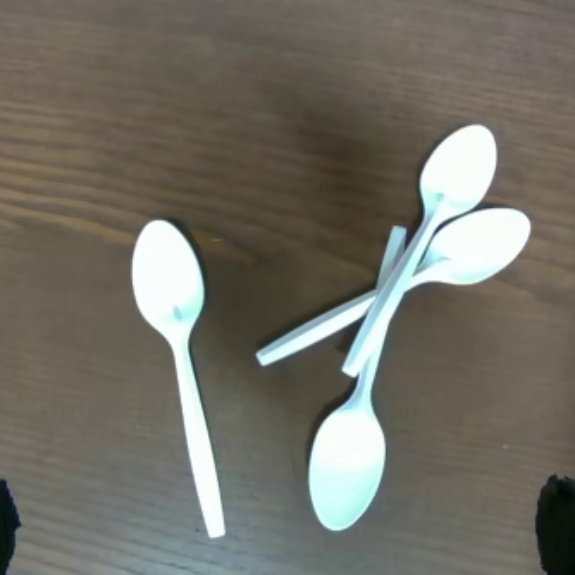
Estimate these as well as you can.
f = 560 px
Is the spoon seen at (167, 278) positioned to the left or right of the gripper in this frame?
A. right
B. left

B

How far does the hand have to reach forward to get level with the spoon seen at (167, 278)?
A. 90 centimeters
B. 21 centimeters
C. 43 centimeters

B

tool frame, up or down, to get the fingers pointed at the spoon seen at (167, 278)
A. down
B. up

A

